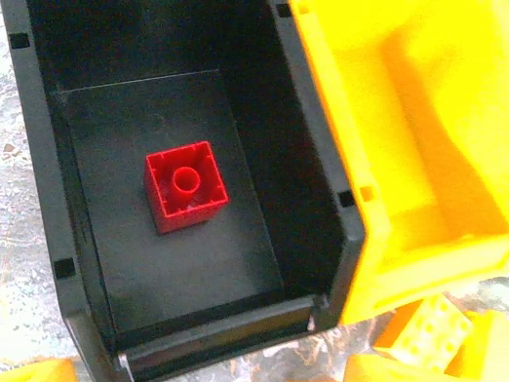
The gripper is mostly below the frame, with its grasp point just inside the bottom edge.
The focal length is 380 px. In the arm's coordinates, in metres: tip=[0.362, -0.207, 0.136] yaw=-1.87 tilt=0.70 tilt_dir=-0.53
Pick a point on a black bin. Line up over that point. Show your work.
Black bin: at (125, 80)
Where the gripper would land: (175, 355)
Offset right in the image ≈ -0.028 m
Offset up in the image ≈ 0.157 m
Image right, in the arm's axes = (cos(yaw), sin(yaw)) = (cos(-1.87), sin(-1.87)) = (-0.295, -0.956)
Image up, in the arm's axes = (-sin(yaw), cos(yaw)) = (0.956, -0.295)
Move = offset right · image right + offset up · image up = -0.028 · (-0.295, -0.956) + 0.157 · (0.956, -0.295) = (0.158, -0.020) m
Target = tip + move = (0.362, -0.207) + (0.158, -0.020) = (0.520, -0.227) m
Length of the move = √(0.158² + (-0.020)²) = 0.159 m
Lined up to begin with (within 0.02 m)? 0.159 ≥ 0.02, so no
